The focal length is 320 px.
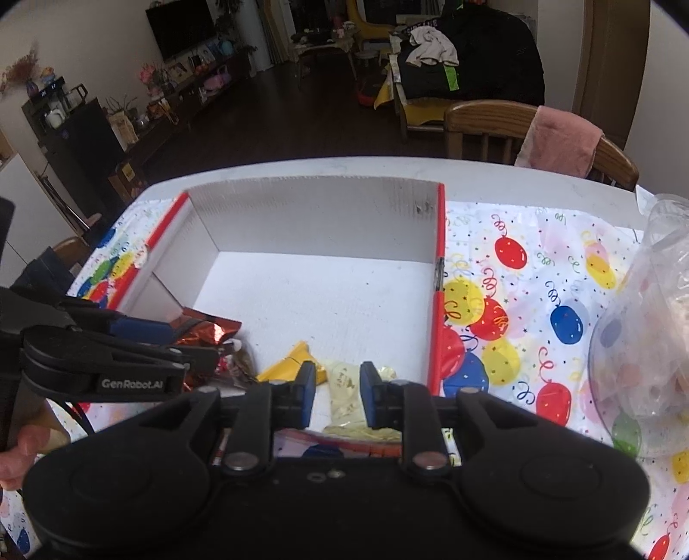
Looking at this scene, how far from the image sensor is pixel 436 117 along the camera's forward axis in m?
1.63

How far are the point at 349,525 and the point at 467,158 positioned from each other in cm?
77.9

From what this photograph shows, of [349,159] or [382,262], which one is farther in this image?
[349,159]

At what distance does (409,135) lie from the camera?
1.84 meters

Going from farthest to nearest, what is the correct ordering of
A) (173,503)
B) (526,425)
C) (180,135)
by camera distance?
1. (180,135)
2. (526,425)
3. (173,503)

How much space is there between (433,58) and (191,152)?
2022mm

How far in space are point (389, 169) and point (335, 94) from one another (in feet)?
8.56

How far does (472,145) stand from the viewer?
650 millimetres

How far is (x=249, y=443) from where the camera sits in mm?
63

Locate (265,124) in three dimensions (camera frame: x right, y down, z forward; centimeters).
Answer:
(-58.2, -139.0, 233.8)

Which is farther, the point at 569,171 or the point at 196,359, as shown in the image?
the point at 569,171

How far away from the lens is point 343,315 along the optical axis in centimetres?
32.5

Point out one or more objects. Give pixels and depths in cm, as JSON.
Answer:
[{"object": "wooden chair", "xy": [482, 125], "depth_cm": 56.7}, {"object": "pink towel", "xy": [560, 142], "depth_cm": 49.3}, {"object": "balloon-print tablecloth", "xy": [517, 276], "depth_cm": 31.4}]

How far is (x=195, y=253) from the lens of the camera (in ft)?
1.19

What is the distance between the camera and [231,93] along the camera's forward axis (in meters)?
3.21

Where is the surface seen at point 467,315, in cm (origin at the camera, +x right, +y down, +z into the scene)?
(13.0, 2.2, 30.0)

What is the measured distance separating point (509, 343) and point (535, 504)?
0.27m

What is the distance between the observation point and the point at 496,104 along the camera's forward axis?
52.5 cm
